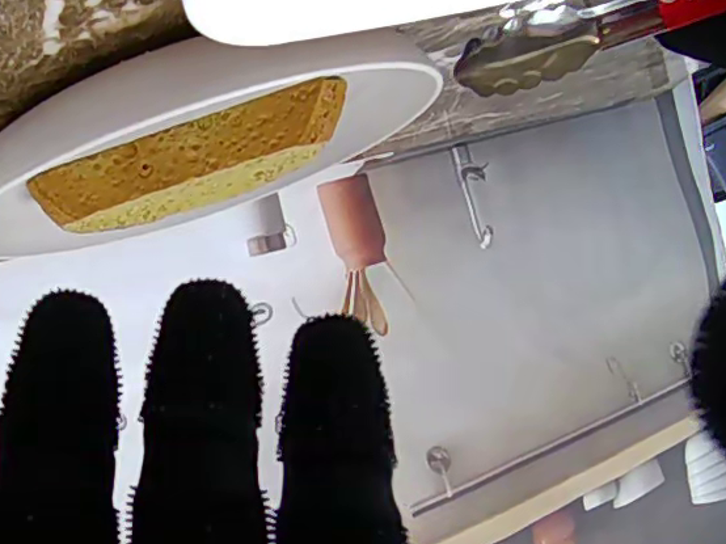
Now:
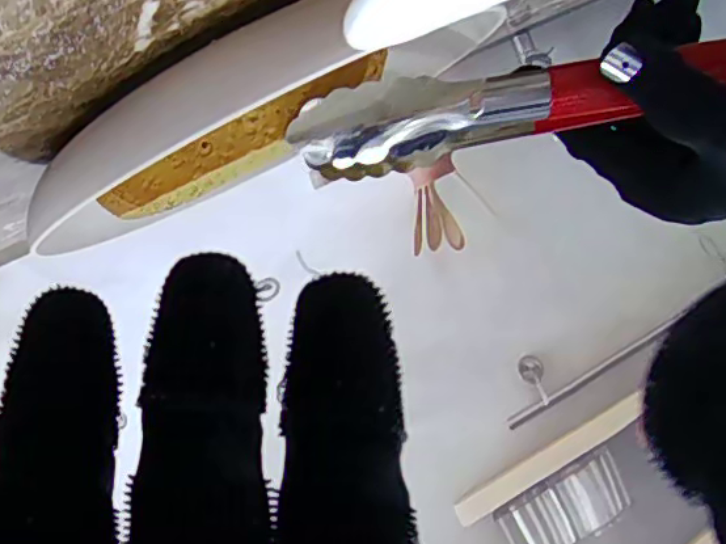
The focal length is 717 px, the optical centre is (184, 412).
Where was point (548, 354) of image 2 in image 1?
[455, 447]
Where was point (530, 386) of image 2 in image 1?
[436, 476]
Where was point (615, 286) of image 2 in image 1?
[527, 391]
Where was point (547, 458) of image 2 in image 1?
out of view
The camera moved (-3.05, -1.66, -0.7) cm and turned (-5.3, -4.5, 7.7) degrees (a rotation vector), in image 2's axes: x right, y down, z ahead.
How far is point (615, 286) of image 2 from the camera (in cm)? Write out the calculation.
Same point in image 1: (527, 391)
Lens distortion: small
With the camera's turn undone = (527, 391) rotated by (5.3, 4.5, -7.7) degrees = (592, 270)
Shift in x = 592 - 615 = -23 px
Pixels from centre = 592 - 184 = 408 px
Depth = (focal length * move right - pixels from centre * move ahead) / shift = (717 * (-3.05) - 408 * (-0.7)) / (-23) = (-2186.85 - (-285.6)) / (-23) = -1901.25 / (-23) = 82.7 cm
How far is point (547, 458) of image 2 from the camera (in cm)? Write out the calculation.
Same point in image 1: out of view, so can't triangulate
Depth by eye ≈ 77.5 cm
